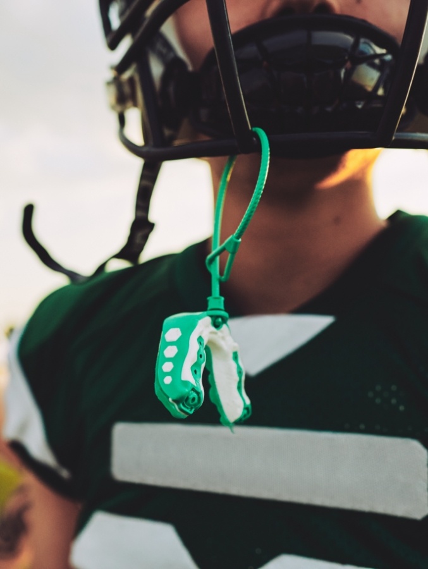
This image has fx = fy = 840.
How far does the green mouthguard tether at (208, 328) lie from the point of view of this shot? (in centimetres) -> 45.9
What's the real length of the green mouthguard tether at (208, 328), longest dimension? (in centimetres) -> 16.0
